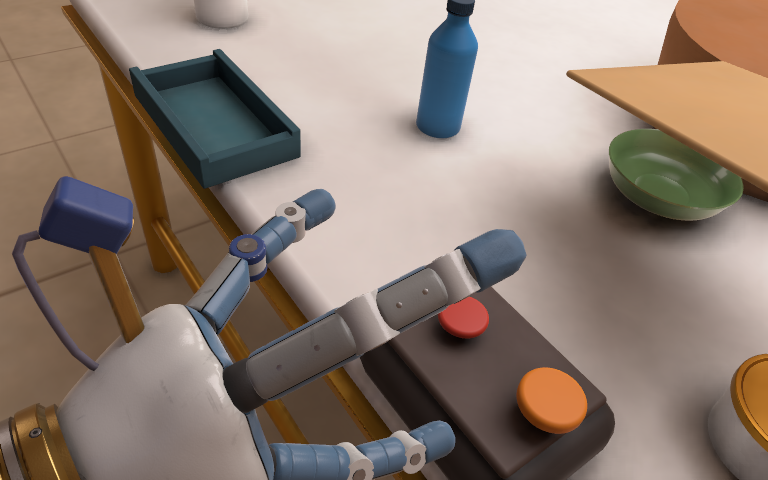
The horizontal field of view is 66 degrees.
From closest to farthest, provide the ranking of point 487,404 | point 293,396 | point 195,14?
point 487,404
point 195,14
point 293,396

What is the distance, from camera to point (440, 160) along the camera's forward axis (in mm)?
809

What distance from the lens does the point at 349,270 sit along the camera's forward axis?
0.649 meters

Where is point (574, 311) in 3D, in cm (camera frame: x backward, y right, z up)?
(-63.7, 20.5, -7.7)

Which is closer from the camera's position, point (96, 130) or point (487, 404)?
point (487, 404)

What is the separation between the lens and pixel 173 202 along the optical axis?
1.781m

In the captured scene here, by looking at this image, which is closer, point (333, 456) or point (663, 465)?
point (333, 456)

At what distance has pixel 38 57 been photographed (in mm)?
2294

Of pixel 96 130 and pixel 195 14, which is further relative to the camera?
pixel 96 130

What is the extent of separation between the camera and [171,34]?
39.07 inches

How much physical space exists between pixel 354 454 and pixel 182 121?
639mm

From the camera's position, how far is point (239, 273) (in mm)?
284

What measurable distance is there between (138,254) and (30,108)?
86.1 centimetres

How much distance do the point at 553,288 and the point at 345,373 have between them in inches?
9.79

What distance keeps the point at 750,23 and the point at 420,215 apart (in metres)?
0.566

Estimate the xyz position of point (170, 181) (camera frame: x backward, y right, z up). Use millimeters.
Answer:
(-1847, -667, 183)

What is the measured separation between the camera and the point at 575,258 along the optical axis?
69.6 centimetres

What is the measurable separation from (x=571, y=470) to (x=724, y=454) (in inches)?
6.37

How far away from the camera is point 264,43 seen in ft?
3.282

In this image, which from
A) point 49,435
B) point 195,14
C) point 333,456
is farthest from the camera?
point 195,14

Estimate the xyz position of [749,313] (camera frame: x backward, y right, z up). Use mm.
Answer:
(-659, 407, -82)

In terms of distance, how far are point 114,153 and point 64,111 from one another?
0.321m

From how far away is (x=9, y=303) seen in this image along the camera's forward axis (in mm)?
1465
